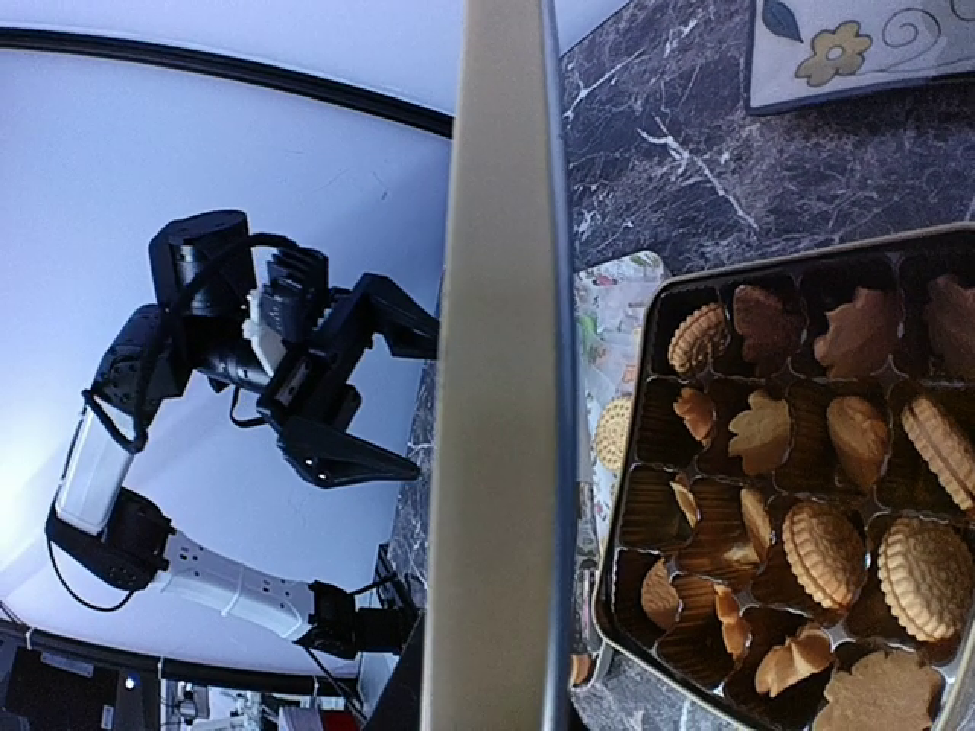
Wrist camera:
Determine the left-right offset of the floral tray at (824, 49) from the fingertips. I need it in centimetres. Right: 18.9 centimetres.
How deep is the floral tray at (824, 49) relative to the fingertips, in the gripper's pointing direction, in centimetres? About 19.5 centimetres.
